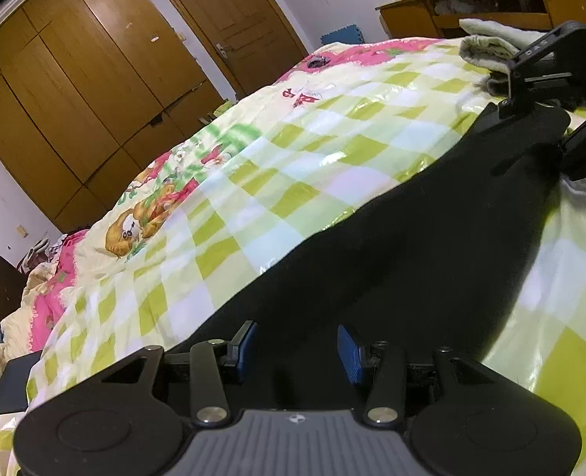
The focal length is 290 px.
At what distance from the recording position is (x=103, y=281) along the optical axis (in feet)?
1.554

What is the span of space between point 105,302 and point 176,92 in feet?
6.396

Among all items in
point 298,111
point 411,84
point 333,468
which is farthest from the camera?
point 298,111

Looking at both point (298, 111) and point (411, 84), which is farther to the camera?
point (298, 111)

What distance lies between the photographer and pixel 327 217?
28.5 centimetres

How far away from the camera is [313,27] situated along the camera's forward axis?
2.355 m

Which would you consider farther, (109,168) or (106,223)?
(109,168)

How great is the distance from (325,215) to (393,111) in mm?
238

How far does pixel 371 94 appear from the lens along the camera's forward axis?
0.490m

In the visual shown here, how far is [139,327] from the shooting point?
31.1cm

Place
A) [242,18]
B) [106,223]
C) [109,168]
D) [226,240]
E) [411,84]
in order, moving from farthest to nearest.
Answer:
[242,18], [109,168], [106,223], [411,84], [226,240]

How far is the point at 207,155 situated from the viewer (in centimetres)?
80.0

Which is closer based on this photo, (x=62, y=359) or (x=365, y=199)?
(x=365, y=199)

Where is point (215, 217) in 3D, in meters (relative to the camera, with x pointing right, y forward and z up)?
(-0.119, 0.440, 0.032)

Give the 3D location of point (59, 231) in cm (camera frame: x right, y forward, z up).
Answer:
(-187.5, 179.5, 10.0)

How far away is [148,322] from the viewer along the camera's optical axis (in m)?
0.309

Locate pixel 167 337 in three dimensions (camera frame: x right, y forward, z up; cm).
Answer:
(-13.3, 27.4, -10.2)

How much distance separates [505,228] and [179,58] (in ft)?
7.587

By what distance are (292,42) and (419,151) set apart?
2938 mm

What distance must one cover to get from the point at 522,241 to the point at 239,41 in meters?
2.938

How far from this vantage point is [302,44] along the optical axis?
2564 millimetres

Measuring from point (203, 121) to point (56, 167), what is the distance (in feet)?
3.967

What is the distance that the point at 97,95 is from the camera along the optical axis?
62.00 inches
